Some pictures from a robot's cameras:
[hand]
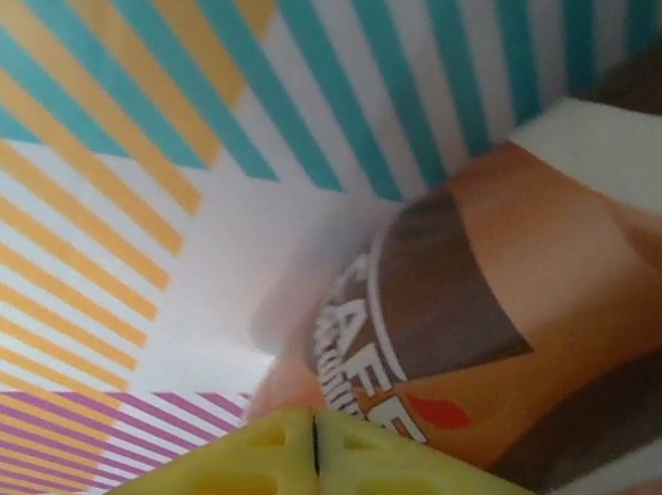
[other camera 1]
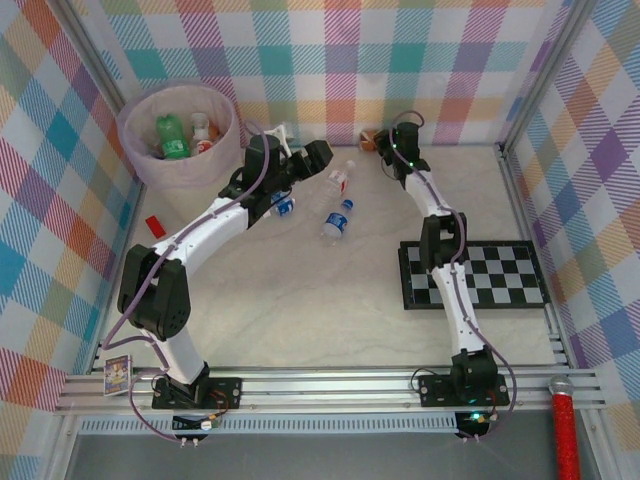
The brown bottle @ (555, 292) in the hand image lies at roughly 8 centimeters from the camera.
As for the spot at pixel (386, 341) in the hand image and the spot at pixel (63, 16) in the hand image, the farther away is the spot at pixel (386, 341) in the hand image.
